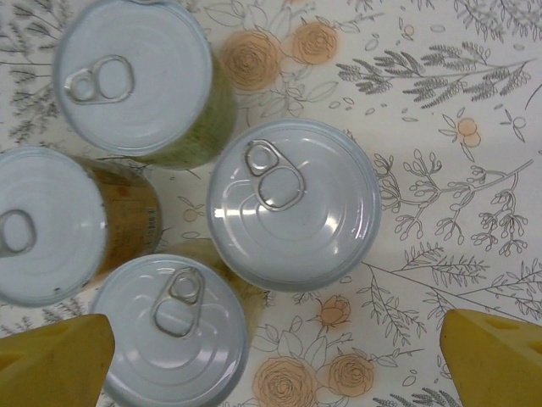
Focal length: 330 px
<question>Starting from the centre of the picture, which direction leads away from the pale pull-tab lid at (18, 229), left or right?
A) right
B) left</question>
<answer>A) right</answer>
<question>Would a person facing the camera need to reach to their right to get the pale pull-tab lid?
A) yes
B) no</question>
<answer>A) yes</answer>
